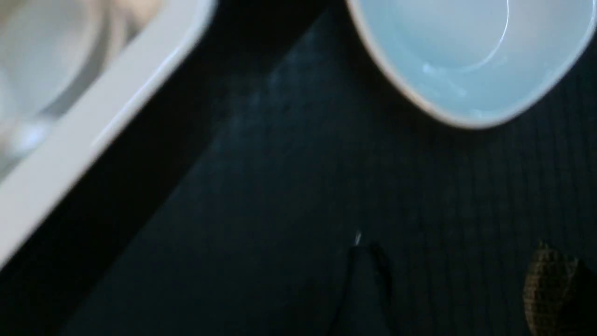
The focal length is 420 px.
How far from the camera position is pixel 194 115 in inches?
8.57

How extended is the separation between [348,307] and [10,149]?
7.36 inches

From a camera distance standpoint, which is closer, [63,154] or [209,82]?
[63,154]

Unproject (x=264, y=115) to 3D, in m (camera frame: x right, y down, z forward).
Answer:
(-0.019, -0.031, 0.225)

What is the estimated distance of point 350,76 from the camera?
23.5 cm

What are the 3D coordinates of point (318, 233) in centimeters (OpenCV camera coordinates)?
(0.9, 3.2, 22.2)

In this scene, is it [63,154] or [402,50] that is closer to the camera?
[63,154]

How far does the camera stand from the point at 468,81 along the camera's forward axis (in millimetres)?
240

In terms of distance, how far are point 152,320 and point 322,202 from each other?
102mm

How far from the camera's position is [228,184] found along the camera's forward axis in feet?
0.712

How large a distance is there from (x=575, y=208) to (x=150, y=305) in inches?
9.37

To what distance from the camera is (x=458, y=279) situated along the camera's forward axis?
0.229 m

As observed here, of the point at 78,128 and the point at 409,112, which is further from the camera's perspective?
the point at 409,112

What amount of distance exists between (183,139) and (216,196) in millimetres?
33

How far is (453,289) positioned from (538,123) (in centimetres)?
11.0

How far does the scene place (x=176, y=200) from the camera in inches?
8.32

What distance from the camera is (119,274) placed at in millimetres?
204

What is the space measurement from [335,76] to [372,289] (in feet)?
0.521

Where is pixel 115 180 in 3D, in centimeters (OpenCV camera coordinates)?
(-9.1, 0.4, 20.7)

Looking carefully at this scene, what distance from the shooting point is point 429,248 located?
0.229 meters

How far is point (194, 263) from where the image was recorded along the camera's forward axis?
21.0cm
